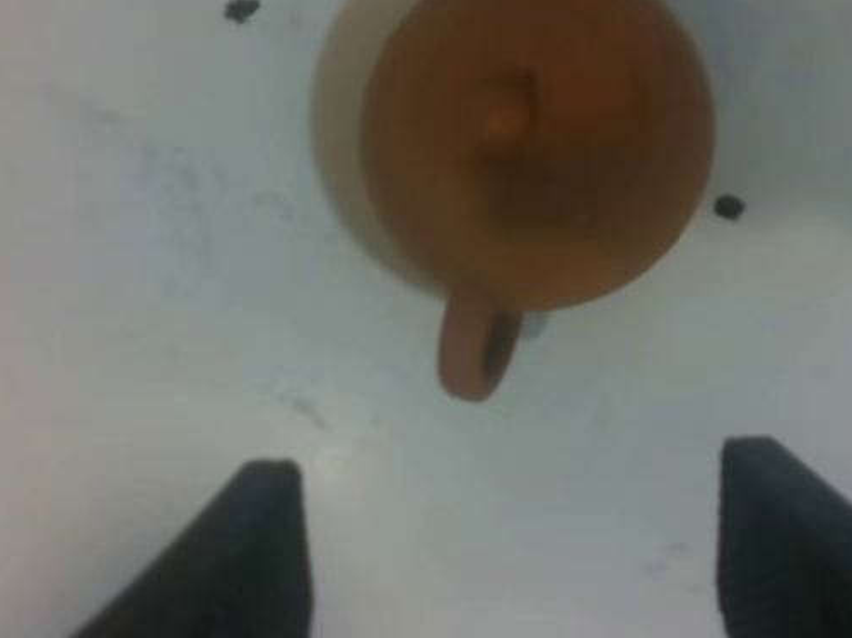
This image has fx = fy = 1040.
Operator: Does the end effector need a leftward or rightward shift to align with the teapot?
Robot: Going by the photo, right.
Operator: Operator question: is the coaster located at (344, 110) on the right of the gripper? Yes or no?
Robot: No.
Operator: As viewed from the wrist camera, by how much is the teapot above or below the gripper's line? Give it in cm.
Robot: I'd say 0.6 cm up.
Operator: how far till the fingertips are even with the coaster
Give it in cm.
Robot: 19.6 cm along the approach axis.
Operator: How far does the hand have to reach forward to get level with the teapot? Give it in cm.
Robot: Something like 11.8 cm.
